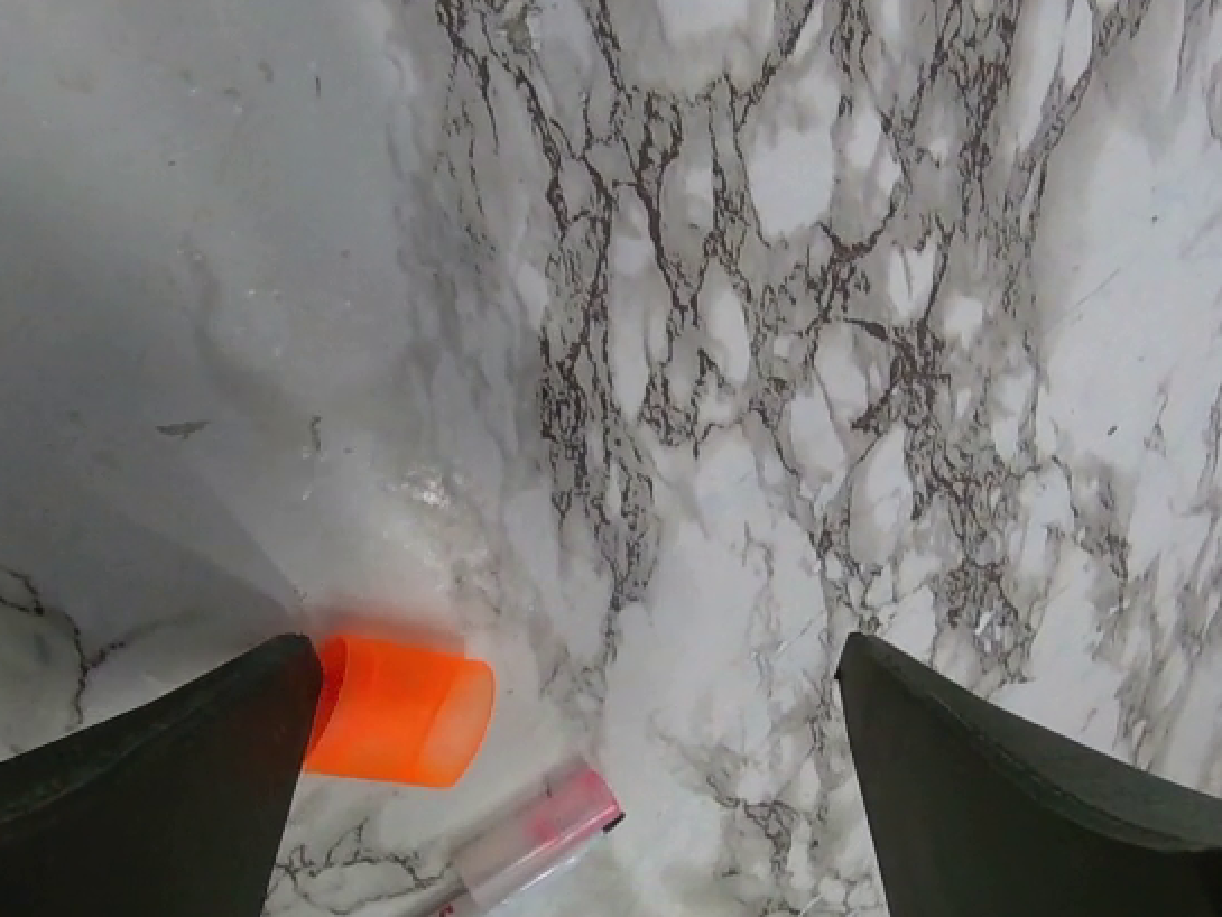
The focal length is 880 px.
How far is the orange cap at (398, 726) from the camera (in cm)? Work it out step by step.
Physical size ≈ 2.5 cm
Edges: (390, 781), (410, 645)
Size in pixels = √((410 − 390)² + (781 − 645)²) = 137 px
Distance = focal length × physical size / size in pixels = 880 × 2.5 / 137 = 16.1 cm
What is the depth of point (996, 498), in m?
0.26
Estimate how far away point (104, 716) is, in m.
0.14
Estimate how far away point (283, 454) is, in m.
0.14
